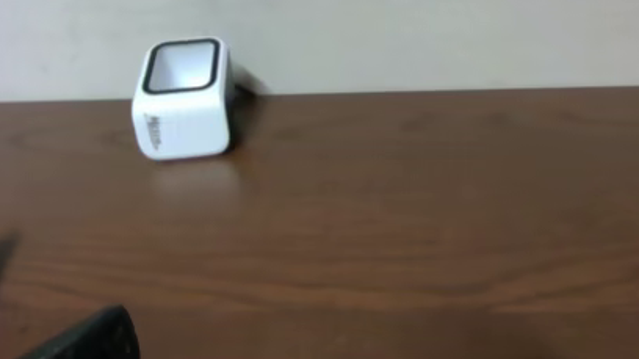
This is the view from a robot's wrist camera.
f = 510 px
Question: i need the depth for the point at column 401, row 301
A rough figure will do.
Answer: 320 mm.

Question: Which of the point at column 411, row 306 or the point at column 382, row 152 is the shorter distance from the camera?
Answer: The point at column 411, row 306.

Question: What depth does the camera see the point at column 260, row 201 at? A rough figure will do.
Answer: 434 mm.

